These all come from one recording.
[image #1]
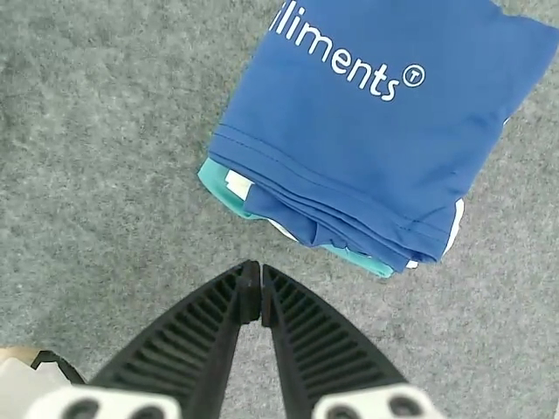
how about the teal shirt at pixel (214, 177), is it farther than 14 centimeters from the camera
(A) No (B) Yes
B

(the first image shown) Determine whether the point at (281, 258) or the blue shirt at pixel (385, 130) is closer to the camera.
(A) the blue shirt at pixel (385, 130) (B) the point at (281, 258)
A

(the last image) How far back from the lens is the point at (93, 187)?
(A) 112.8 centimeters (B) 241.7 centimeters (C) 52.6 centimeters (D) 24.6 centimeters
D

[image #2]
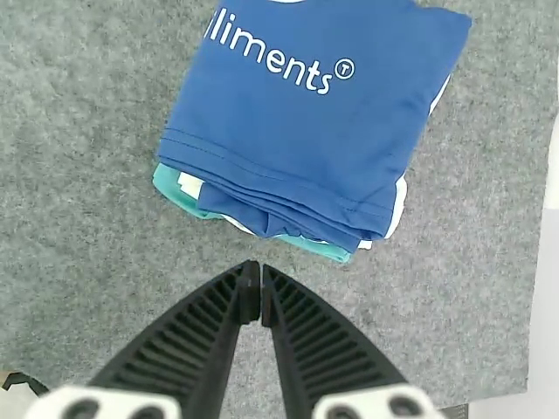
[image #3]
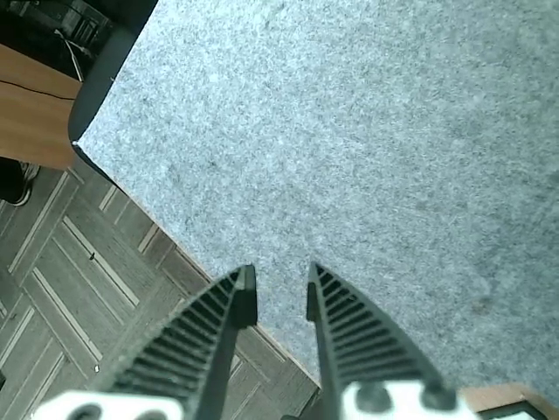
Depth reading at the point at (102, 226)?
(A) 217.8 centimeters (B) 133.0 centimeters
B

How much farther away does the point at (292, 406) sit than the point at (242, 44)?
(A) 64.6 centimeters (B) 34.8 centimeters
A

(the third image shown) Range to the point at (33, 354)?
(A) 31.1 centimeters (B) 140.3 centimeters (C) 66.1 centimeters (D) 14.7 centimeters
B

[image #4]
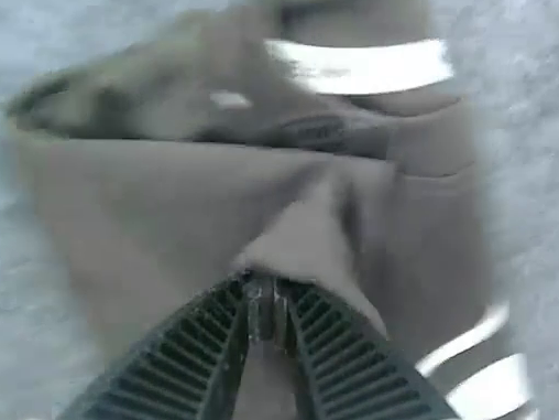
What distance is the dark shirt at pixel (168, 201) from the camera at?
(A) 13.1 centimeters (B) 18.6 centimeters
A

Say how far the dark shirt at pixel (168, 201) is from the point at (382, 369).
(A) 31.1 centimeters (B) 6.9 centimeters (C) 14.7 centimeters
B

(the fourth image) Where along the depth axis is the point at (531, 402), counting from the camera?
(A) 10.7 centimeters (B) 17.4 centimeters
B

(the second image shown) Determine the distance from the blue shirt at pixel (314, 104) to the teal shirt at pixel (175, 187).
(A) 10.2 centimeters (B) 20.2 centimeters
A

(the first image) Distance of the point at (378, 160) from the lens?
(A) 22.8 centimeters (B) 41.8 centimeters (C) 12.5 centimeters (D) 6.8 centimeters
A

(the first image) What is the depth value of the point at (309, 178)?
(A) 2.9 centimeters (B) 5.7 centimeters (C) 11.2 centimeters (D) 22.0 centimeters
D

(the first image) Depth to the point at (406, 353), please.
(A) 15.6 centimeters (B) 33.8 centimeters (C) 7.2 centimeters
B

